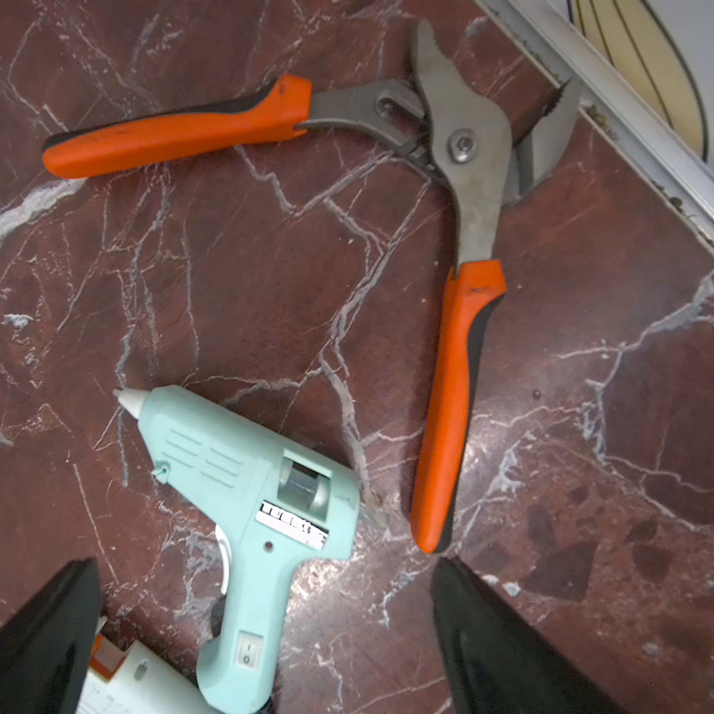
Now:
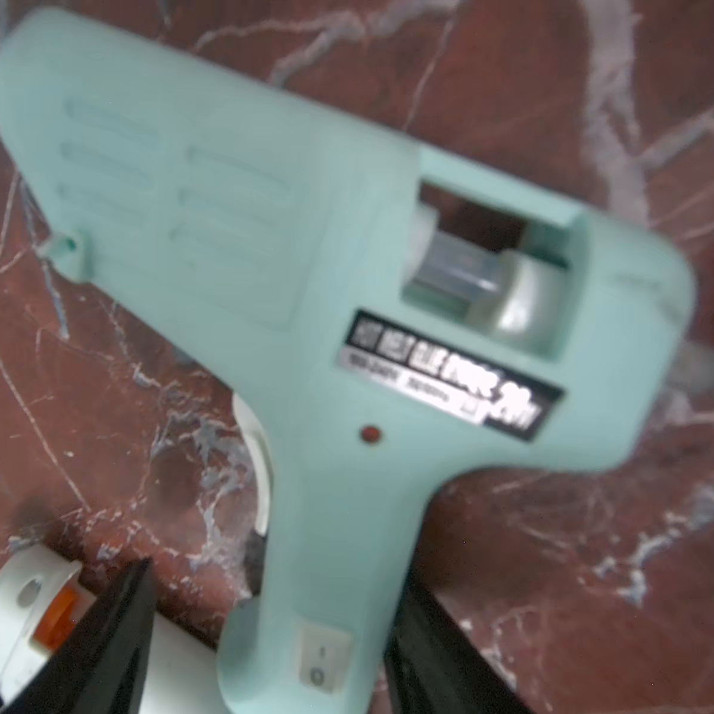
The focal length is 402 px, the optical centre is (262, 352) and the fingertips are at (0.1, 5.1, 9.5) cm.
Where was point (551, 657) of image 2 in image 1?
[356, 662]
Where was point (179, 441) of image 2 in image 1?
[178, 542]
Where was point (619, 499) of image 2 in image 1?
[372, 574]
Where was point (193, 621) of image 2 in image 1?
[171, 656]
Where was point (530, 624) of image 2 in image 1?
[345, 643]
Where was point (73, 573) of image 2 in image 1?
[101, 626]
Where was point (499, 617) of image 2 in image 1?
[331, 640]
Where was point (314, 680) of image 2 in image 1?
[245, 661]
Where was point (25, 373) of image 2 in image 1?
[97, 502]
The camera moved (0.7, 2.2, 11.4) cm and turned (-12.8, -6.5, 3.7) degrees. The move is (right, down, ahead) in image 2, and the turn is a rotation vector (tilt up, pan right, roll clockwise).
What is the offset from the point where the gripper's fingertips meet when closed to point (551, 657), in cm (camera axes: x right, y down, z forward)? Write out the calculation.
Same point in image 1: (356, 662)
Lens distortion: small
Without the rotation = (356, 662) rotated by (12.8, 6.5, -3.7) degrees = (406, 538)
Parallax in x = 406 − 551 = -145 px
Pixels from centre = 406 − 262 = 144 px
Depth = (focal length × move right − pixels from centre × move ahead) / parallax = (402 × 0.7 − 144 × 11.4) / (-145) = (281.4 − 1641.6) / (-145) = -1360.2 / (-145) = 9.4 cm
Right of the camera ≈ 6.8 cm
Down from the camera ≈ 6.7 cm
From the fingertips = (right, down, depth) − fingertips = (6.8, 6.7, 9.4) − (0.1, 5.1, 9.5) = (6.7, 1.6, -0.1) cm
Between the fingers? no
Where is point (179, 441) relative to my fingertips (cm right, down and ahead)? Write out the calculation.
Same point in image 1: (178, 542)
Lens distortion: small
Without the rotation = (178, 542) rotated by (12.8, 6.5, -3.7) degrees = (238, 442)
Parallax in x = 238 − 179 = 59 px
Pixels from centre = 238 − 262 = -24 px
Depth = (focal length × move right − pixels from centre × move ahead) / parallax = (402 × 0.7 − (-24) × 11.4) / 59 = (281.4 − (-273.6)) / 59 = 555 / 59 = 9.4 cm
Right of the camera = (x − centre x) × depth / focal length = (179 − 262) × 9.4 / 402 = -1.9 cm
Down from the camera = (y − centre y) × depth / focal length = (441 − 352) × 9.4 / 402 = 2.1 cm
From the fingertips = (right, down, depth) − fingertips = (-1.9, 2.1, 9.4) − (0.1, 5.1, 9.5) = (-2.0, -3.0, -0.1) cm
Between the fingers? no
